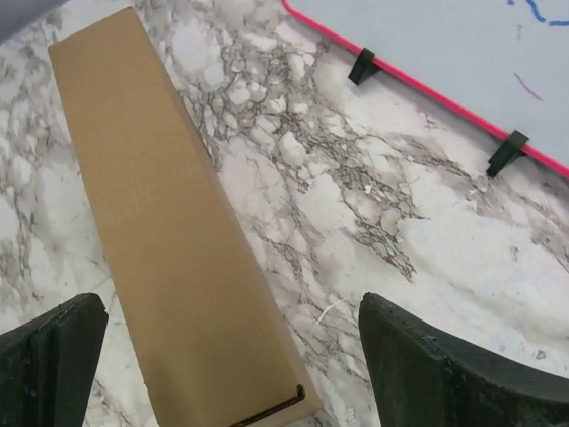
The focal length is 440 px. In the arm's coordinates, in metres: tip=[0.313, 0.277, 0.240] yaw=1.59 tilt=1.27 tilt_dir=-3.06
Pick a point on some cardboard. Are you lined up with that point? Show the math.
Cardboard: at (220, 364)
Going straight down, the gripper lands at: (255, 329)
Gap right in the image: about -0.015 m
Gap up in the image: about -0.015 m
Image right, in the arm's axes = (cos(yaw), sin(yaw)) = (cos(1.59), sin(1.59)) = (-0.019, 1.000)
Image up, in the arm's axes = (-sin(yaw), cos(yaw)) = (-1.000, -0.019)
Move = gap right * image right + gap up * image up = -0.015 * (-0.019, 1.000) + (-0.015) * (-1.000, -0.019) = (0.015, -0.015) m
New position = tip + move = (0.313, 0.277) + (0.015, -0.015) = (0.328, 0.262) m
Length of the move = sqrt(0.015^2 + (-0.015)^2) = 0.021 m
Lined up (within 0.02 m)? 0.021 >= 0.02, so no
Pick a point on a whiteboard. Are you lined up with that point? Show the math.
Whiteboard: at (552, 68)
Going straight down, the gripper lands at: (255, 329)
Gap right in the image: about 0.205 m
Gap up in the image: about 0.201 m
Image right, in the arm's axes = (cos(yaw), sin(yaw)) = (cos(1.59), sin(1.59)) = (-0.019, 1.000)
Image up, in the arm's axes = (-sin(yaw), cos(yaw)) = (-1.000, -0.019)
Move = gap right * image right + gap up * image up = 0.205 * (-0.019, 1.000) + 0.201 * (-1.000, -0.019) = (-0.205, 0.201) m
New position = tip + move = (0.313, 0.277) + (-0.205, 0.201) = (0.108, 0.478) m
Length of the move = sqrt((-0.205)^2 + 0.201^2) = 0.287 m
Lined up (within 0.02 m)? 0.287 >= 0.02, so no
